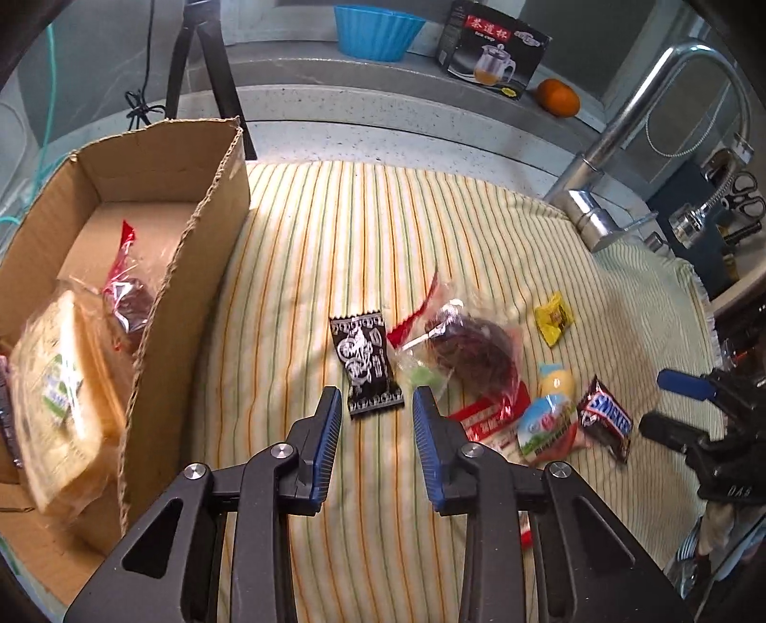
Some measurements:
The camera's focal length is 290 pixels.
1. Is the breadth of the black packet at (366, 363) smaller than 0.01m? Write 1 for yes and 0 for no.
0
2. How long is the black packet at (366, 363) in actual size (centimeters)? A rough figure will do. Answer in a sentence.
The real-world length of the black packet at (366, 363) comes to approximately 5cm.
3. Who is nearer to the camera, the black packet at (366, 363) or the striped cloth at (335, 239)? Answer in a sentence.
Checking the black packet at (366, 363) against the striped cloth at (335, 239), the one with less depth is the black packet.
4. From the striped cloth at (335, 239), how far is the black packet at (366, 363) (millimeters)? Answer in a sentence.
The real-world distance between the striped cloth at (335, 239) and the black packet at (366, 363) is approximately 84mm.
